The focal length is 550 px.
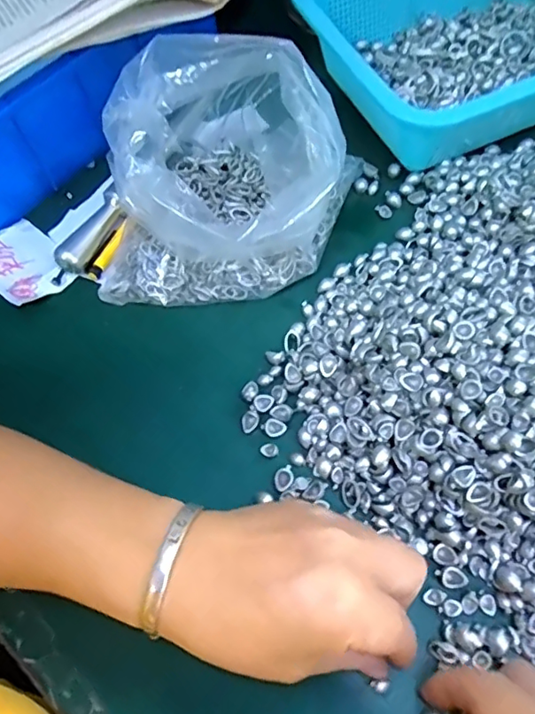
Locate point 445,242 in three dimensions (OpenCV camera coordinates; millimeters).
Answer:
(118, -76, 367)

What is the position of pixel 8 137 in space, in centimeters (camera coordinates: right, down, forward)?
(-17.0, -14.4, 36.4)

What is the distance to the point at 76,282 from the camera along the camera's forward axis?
1.270 ft

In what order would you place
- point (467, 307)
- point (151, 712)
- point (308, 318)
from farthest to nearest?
point (308, 318) > point (467, 307) > point (151, 712)

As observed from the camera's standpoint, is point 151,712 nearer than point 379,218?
Yes

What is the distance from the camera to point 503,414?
279 millimetres

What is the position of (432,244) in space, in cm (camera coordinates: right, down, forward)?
(11.0, -7.4, 36.7)

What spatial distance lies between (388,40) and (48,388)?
38.6cm

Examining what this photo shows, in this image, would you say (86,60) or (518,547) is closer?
(518,547)

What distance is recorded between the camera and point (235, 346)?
355 millimetres

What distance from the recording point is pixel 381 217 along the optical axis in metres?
0.390

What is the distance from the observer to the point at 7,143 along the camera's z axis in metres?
0.366

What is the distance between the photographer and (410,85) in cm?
43.0

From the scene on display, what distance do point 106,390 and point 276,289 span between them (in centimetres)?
13.2

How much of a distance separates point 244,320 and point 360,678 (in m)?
0.210

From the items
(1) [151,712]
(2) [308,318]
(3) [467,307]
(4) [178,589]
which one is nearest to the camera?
(4) [178,589]

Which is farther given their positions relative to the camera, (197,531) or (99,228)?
(99,228)

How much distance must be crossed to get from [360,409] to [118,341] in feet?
0.554

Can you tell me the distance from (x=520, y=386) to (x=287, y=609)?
16.1 cm

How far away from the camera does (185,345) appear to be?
365 millimetres

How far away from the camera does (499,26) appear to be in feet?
1.490

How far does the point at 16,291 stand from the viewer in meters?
0.382

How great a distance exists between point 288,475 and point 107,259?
19.7cm
